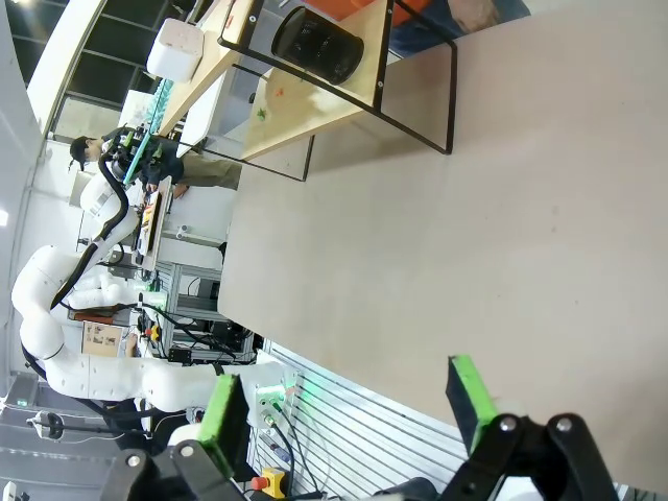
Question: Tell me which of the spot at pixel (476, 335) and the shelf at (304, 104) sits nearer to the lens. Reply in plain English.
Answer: Out of the spot at pixel (476, 335) and the shelf at (304, 104), closest to the camera is the spot at pixel (476, 335).

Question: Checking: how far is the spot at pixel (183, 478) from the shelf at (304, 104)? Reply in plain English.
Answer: Between the spot at pixel (183, 478) and the shelf at (304, 104), the distance is 22.5 inches.

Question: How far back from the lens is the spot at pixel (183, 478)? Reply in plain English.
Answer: The spot at pixel (183, 478) lies at roughly 3.3 inches from the camera.

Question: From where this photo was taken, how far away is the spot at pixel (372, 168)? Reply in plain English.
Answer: The distance from the camera to the spot at pixel (372, 168) comes out to 26.1 inches.

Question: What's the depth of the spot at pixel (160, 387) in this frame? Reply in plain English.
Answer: The estimated depth of the spot at pixel (160, 387) from the camera is 31.1 inches.

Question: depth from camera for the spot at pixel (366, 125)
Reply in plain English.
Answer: The spot at pixel (366, 125) sits 27.4 inches from the camera.

